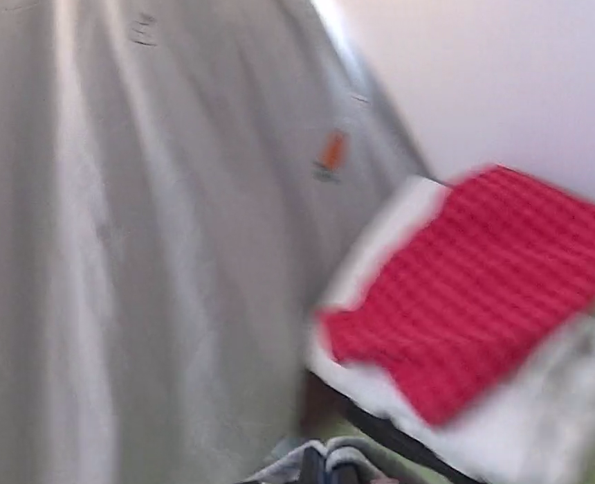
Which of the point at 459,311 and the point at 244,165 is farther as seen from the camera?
the point at 244,165

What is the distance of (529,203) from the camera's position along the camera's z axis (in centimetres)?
45.0

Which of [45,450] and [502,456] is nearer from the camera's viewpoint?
[502,456]

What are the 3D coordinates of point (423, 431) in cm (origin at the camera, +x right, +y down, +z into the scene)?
(10.2, 15.2, 39.0)

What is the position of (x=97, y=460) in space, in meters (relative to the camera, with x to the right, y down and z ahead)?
(-0.201, 0.205, 0.448)

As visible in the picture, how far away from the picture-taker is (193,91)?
0.50 meters

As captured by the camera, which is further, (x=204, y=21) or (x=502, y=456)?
(x=204, y=21)

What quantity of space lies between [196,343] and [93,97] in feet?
0.85

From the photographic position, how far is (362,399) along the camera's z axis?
472 millimetres

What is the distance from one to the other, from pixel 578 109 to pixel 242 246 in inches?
13.98

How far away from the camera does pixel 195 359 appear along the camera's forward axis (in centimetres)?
49.1

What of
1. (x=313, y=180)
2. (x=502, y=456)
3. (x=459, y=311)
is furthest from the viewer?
(x=313, y=180)

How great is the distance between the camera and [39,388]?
0.44 m

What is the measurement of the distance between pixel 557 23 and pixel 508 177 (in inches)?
6.49

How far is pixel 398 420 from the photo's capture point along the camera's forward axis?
0.42 metres

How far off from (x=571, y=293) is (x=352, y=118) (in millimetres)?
335

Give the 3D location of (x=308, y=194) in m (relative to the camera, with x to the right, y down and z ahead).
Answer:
(0.013, -0.054, 0.588)

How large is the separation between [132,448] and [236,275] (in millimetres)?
203

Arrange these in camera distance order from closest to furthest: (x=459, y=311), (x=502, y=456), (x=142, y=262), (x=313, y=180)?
(x=502, y=456) → (x=459, y=311) → (x=142, y=262) → (x=313, y=180)

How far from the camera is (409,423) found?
410 mm

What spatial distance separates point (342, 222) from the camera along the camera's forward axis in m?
0.61

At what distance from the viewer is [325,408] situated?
606mm

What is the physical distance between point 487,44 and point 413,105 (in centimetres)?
13.6
